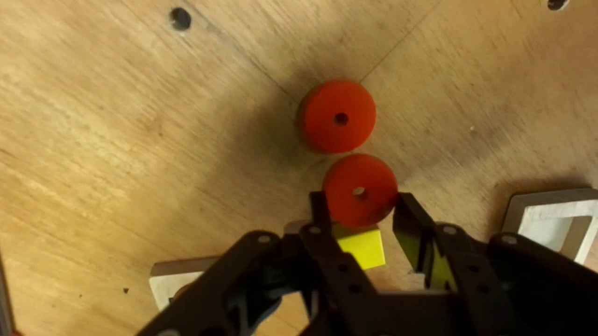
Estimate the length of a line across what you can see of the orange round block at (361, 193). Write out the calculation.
Actual span ≈ 3.6 cm
Edge pixels: (350, 155), (371, 224)
Span in the image = √((371 − 350)² + (224 − 155)²) = 72 px
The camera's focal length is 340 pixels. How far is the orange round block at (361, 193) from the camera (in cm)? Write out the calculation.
Depth = focal length × actual span ÷ span in the image = 340 × 3.6 ÷ 72 = 17.0 cm
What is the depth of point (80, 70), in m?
0.16
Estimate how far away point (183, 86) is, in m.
0.16
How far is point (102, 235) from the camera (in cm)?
20.0
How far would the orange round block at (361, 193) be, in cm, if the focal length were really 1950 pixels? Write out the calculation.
Depth = focal length × actual span ÷ span in the image = 1950 × 3.6 ÷ 72 = 97.5 cm
